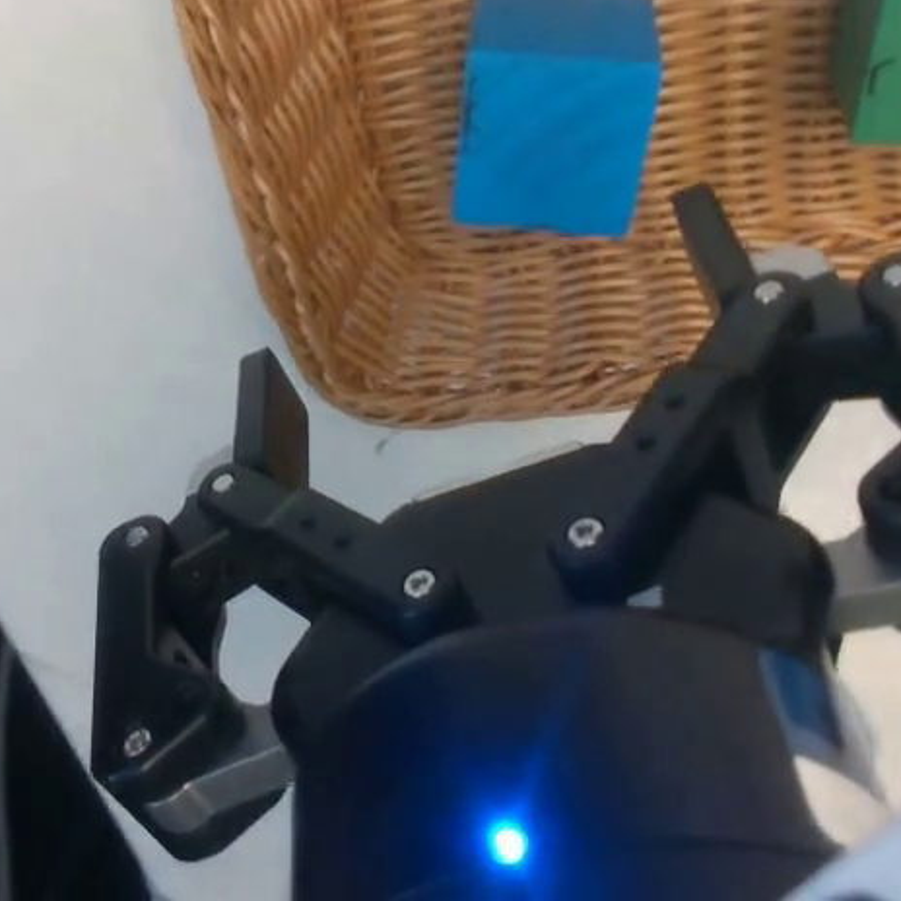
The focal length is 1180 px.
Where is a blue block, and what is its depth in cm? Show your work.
Pixel: (560, 107)
Edges: (461, 103), (653, 118)
Apparent size = sqrt((653 - 461)^2 + (118 - 103)^2) = 193 px
Real size ≈ 4.9 cm
Distance from the camera = focal length * real size / apparent size = 1180 * 4.9 / 193 = 30.0 cm
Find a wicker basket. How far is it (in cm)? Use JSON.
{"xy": [331, 259], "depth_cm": 37.8}
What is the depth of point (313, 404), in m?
0.469
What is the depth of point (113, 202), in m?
0.431
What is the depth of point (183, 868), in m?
0.711
